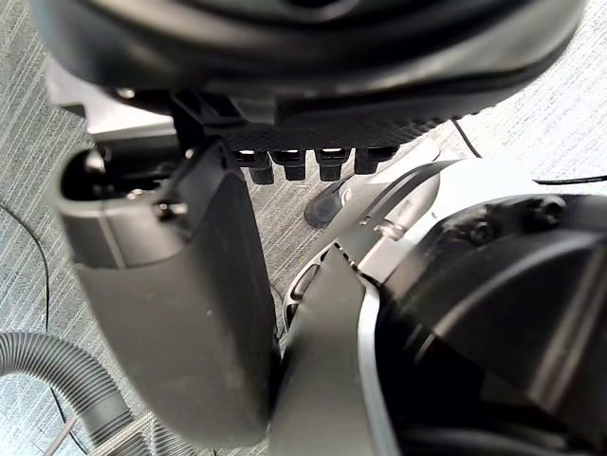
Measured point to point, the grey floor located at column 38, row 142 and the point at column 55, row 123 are 6.6 cm apart.
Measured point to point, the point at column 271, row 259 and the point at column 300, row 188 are 17.5 cm apart.
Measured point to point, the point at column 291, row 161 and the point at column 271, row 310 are 5.9 cm apart.
